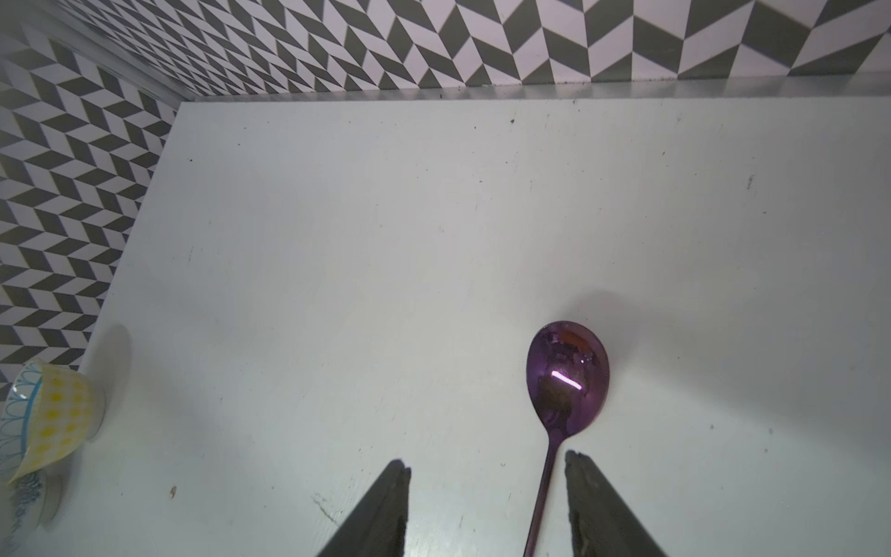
Prompt: Quick check: fingertips to the glossy purple metal spoon at pixel column 568, row 372, along the approach axis, how far? I need it in centimeters. Tell me briefly.
Response: 5.9 centimeters ahead.

Prompt: Give me the side offset to the glossy purple metal spoon at pixel column 568, row 372, measured from the fingertips. I need it in centimeters. Tell me briefly.
Response: Best guess: 4.8 centimeters to the right.

